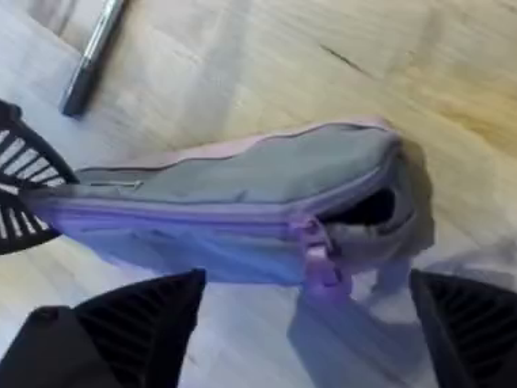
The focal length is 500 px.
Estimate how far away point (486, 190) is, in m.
0.260
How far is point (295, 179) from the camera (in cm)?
20.9
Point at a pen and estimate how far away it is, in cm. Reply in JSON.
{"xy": [84, 80], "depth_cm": 35.8}
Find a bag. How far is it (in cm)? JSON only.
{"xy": [280, 208], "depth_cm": 20.1}
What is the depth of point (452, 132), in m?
0.267
